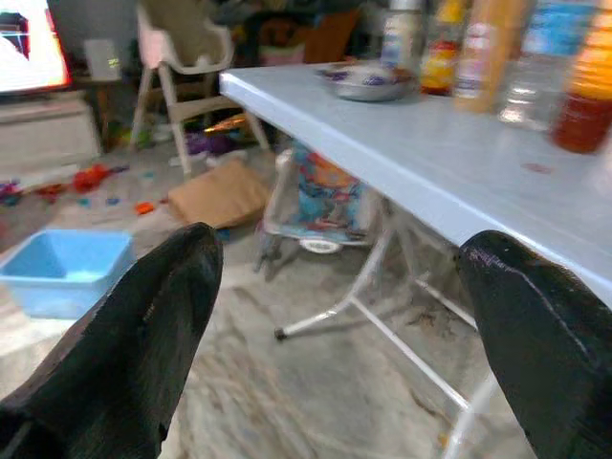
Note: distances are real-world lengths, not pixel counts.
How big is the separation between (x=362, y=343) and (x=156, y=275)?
1.03 metres

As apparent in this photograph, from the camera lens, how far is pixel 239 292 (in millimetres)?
1186

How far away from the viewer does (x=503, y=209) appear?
314 mm

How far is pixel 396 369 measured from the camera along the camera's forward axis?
0.97 m

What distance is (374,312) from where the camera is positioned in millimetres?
1144

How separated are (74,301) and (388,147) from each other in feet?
3.19

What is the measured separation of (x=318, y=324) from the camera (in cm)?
108.6

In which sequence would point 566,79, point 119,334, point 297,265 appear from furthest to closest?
point 297,265, point 566,79, point 119,334

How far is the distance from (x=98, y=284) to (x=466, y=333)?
0.99 metres

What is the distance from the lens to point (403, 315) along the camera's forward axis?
1.13 m

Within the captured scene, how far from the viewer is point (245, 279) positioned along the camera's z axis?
123.1 cm

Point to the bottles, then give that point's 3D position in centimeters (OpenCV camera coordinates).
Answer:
[483,49], at (22.2, -22.3, 48.4)

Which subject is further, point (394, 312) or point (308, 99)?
point (394, 312)

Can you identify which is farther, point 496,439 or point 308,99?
point 496,439

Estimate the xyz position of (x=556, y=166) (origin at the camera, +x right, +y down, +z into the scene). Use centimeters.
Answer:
(24.8, -6.0, 38.4)

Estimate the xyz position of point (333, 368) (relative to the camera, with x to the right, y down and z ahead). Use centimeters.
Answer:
(6.6, 35.6, 97.2)

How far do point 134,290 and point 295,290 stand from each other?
115.1 centimetres

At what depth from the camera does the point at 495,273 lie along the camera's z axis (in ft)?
0.28
